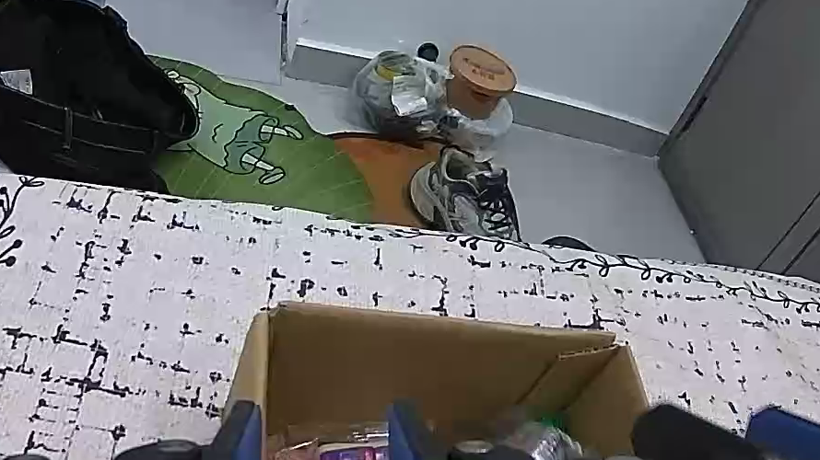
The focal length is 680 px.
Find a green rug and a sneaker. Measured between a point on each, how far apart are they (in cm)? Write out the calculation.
Green rug: pixel (254, 147), depth ≈ 116.5 cm
Sneaker: pixel (460, 193), depth ≈ 106.3 cm
Difference across the image ≈ 34.6 cm
Depth difference = 116.5 - 106.3 = 10.2 cm
Straight-line distance = sqrt(difference across the image^2 + depth difference^2) = sqrt(34.6^2 + 10.2^2) = 36.1 cm
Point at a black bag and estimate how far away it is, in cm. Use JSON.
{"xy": [50, 81], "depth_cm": 85.0}
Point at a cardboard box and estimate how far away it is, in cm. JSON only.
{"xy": [311, 363], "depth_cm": 26.4}
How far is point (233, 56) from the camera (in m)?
1.37
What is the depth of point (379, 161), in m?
1.22
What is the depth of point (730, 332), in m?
0.42
